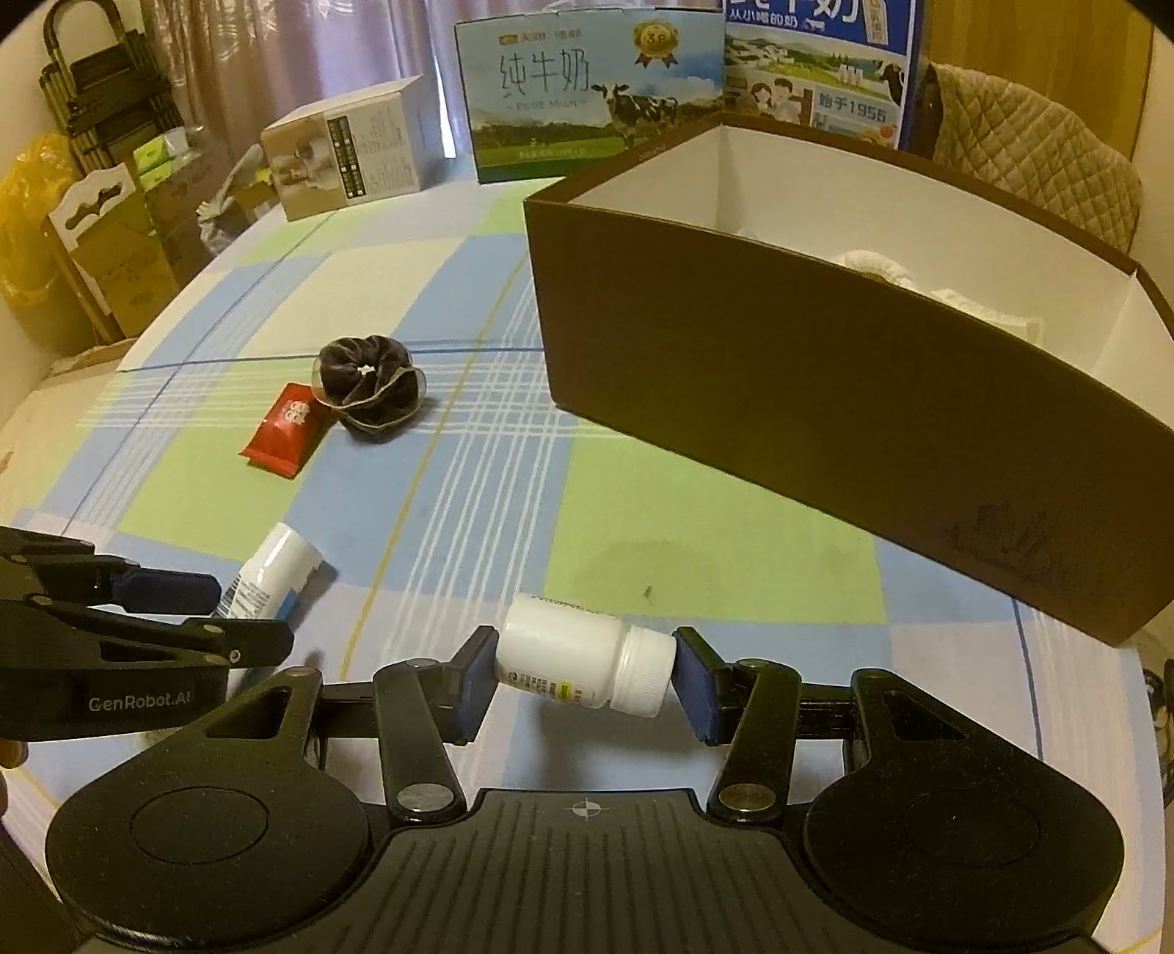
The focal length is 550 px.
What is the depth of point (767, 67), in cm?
43.0
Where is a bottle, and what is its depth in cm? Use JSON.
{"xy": [582, 654], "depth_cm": 12.6}
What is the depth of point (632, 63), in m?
0.423
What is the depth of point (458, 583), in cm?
23.2
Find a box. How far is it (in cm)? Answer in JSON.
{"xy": [843, 410], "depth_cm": 19.6}
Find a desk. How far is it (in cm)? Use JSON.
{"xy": [698, 529], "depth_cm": 24.2}
